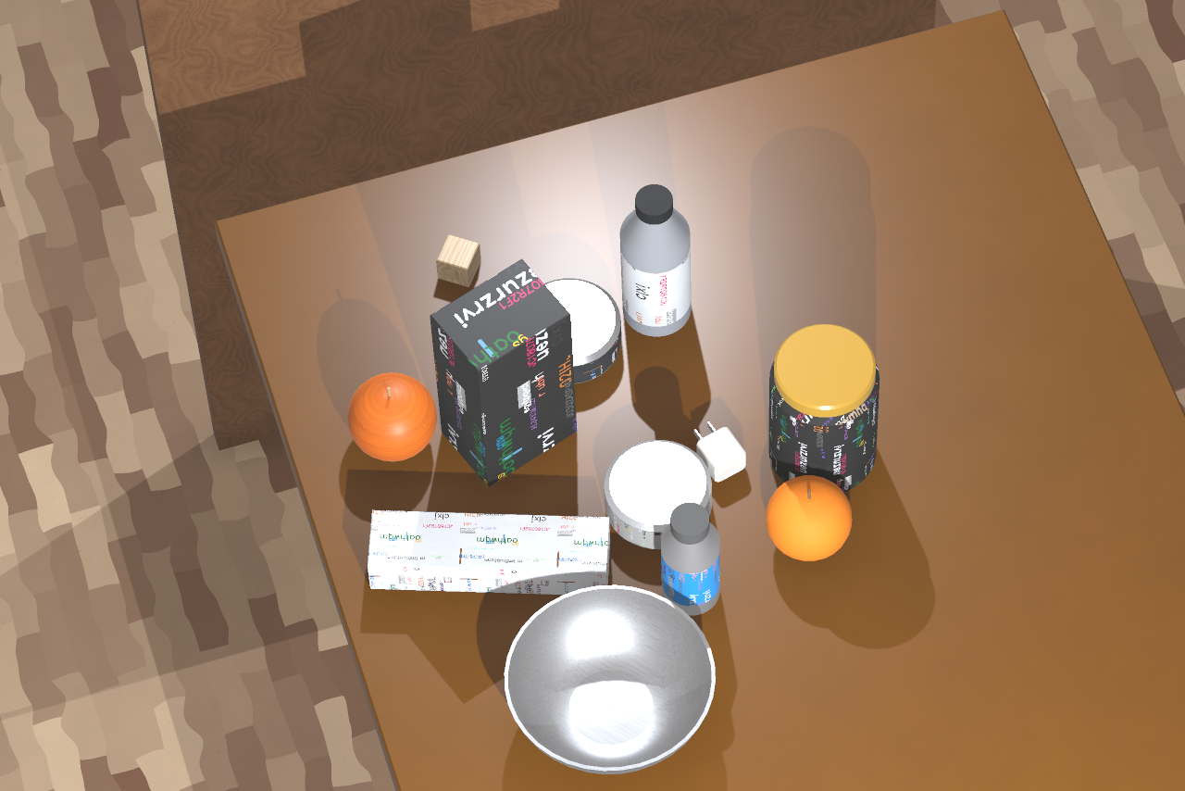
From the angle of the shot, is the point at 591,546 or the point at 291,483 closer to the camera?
the point at 591,546

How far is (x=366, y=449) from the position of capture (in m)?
3.753

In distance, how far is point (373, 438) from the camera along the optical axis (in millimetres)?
3739

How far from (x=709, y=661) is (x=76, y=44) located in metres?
1.450

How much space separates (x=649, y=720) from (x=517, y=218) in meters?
0.486

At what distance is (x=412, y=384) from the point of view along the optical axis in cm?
375.0

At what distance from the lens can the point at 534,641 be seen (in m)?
3.651

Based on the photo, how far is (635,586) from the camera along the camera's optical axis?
371.6cm

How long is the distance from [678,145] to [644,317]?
0.628 ft

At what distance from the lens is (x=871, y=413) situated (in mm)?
3682

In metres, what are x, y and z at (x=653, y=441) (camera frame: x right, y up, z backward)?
(0.048, -0.036, -3.747)

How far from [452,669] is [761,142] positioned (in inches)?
21.92

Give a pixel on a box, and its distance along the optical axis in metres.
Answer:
[487, 552], 3.692 metres

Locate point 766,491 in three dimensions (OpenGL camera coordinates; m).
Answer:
(0.138, -0.076, -3.759)

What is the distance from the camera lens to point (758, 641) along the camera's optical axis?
3.687 metres

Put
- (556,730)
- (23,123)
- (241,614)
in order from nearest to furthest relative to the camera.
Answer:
(556,730) < (241,614) < (23,123)

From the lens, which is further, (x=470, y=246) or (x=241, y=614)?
(x=241, y=614)

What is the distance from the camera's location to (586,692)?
3.662 metres

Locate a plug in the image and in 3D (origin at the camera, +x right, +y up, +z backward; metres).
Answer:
[720, 453], at (0.102, -0.046, -3.748)
